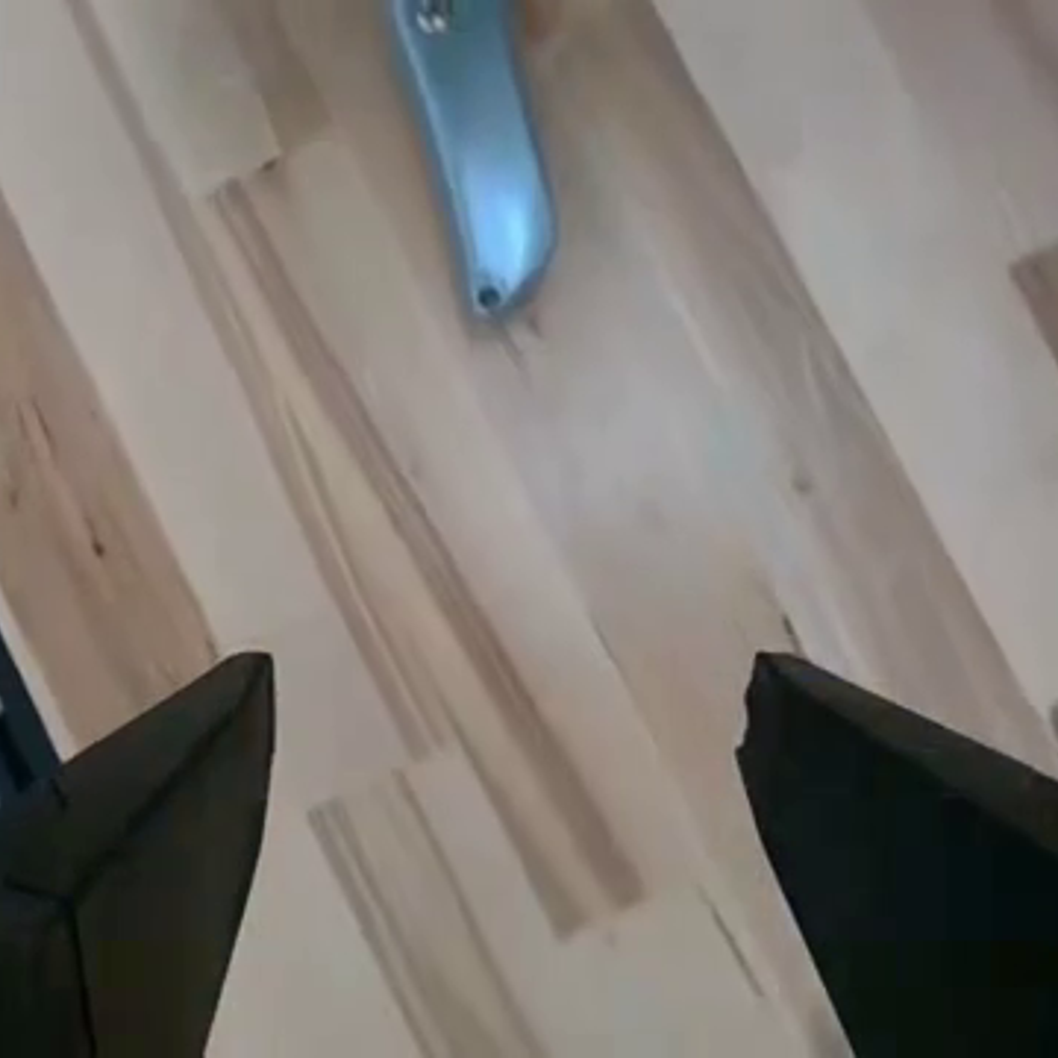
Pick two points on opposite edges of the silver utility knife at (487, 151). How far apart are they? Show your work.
Real size: about 2.4 cm
Edges: (437, 161), (535, 142)
Apparent size = sqrt((535 - 437)^2 + (161 - 142)^2) = 100 px
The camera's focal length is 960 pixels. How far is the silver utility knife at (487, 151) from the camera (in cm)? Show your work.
Distance from the camera = focal length * real size / apparent size = 960 * 2.4 / 100 = 23.0 cm
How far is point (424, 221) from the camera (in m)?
0.251
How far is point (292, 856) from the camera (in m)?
0.249
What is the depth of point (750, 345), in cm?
24.5
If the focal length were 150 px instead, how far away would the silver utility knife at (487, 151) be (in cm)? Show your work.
Distance from the camera = focal length * real size / apparent size = 150 * 2.4 / 100 = 3.6 cm
